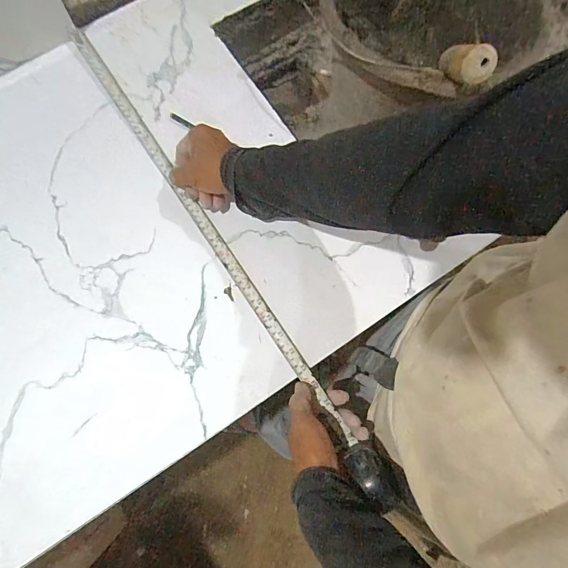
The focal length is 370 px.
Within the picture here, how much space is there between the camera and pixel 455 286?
402 millimetres

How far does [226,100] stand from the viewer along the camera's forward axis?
1.799 feet

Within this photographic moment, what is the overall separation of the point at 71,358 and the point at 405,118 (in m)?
0.446

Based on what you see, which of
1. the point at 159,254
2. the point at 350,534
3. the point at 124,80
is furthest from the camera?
the point at 124,80

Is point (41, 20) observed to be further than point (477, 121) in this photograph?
Yes

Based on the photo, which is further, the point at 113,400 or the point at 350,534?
the point at 113,400

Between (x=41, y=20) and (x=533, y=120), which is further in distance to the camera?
(x=41, y=20)

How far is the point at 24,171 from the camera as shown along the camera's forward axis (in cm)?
50.0

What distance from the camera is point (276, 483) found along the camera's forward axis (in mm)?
1151

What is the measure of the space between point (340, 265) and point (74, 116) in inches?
16.85

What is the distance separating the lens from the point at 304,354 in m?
0.459

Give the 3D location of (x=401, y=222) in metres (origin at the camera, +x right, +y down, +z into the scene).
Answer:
(0.109, -0.056, 0.356)

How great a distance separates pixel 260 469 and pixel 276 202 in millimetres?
1024

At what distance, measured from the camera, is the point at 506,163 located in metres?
0.295

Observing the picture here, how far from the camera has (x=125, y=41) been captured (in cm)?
56.5

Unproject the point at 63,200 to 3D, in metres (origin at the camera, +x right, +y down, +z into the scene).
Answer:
(-0.299, -0.112, 0.493)

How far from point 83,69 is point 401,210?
50.5 cm

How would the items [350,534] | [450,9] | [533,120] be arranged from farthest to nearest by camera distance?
[450,9]
[350,534]
[533,120]

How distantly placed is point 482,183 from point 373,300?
0.208 m

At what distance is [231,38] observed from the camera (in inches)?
24.32

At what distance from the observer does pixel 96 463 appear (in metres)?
0.405

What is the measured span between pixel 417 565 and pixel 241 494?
95.6cm

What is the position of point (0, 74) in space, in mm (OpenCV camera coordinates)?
(-406, -297, 530)
